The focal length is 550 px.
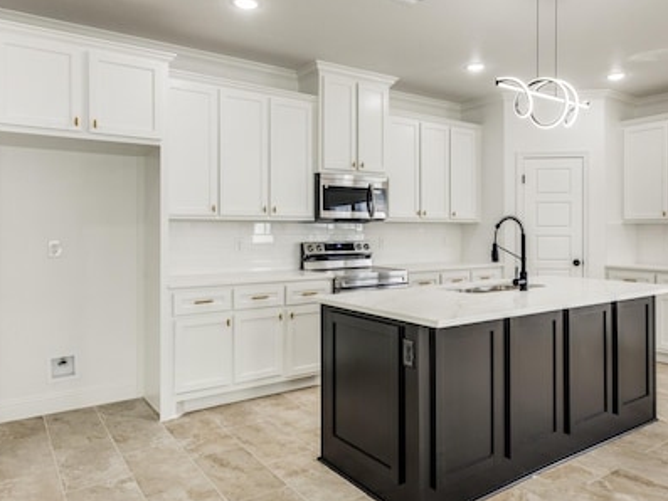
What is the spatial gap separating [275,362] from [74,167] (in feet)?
6.67

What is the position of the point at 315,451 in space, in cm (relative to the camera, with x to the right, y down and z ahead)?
(-10, 118, 333)

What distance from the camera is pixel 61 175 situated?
404cm

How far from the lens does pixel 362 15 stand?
3.67 metres

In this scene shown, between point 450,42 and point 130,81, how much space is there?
2350 millimetres

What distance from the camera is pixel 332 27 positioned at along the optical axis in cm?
391

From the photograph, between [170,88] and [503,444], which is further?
[170,88]

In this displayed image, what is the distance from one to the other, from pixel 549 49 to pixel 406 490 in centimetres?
349

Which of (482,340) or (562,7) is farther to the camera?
(562,7)

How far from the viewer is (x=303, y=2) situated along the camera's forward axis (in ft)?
11.4

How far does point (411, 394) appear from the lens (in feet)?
8.20

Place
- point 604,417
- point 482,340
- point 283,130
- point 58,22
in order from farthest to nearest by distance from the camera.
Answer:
point 283,130 → point 58,22 → point 604,417 → point 482,340

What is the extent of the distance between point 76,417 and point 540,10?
416cm

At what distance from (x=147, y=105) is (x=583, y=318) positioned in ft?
10.1

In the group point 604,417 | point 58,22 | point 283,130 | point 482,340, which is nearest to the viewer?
point 482,340

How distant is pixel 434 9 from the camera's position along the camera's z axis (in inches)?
138

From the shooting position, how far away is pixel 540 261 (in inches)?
225

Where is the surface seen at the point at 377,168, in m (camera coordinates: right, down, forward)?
(0.42, -0.77, 5.10)

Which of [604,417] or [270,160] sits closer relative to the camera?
[604,417]

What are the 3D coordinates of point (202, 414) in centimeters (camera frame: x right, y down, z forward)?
(-91, 114, 403)

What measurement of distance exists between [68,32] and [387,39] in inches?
86.0

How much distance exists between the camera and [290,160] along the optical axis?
15.2ft

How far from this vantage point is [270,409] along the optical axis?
4.11 meters
